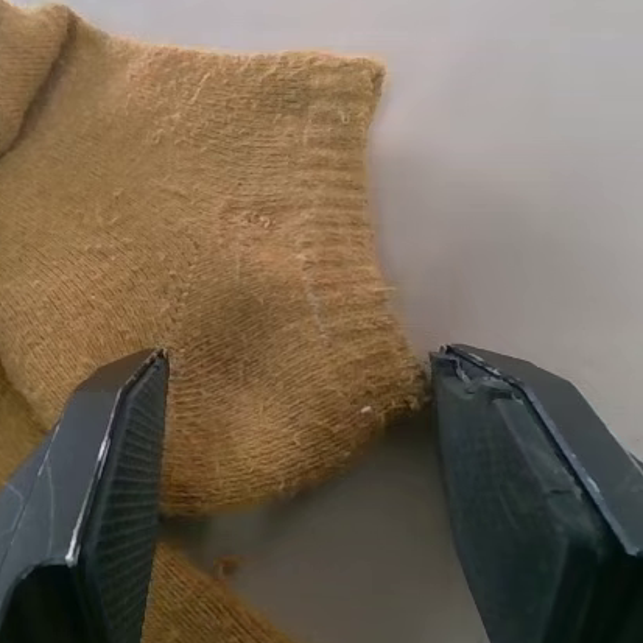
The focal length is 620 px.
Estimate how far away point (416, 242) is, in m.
0.113
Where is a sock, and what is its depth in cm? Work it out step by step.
Position in the image: (120, 196)
Endpoints: (33, 407), (299, 54)
Size in the image = √((299 - 33)² + (407 - 54)²) = 442 px
Physical size ≈ 8.7 cm
Distance from the camera = focal length × physical size / size in the image = 620 × 8.7 / 442 = 12.2 cm
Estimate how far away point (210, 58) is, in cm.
13.6
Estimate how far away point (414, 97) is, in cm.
13.1
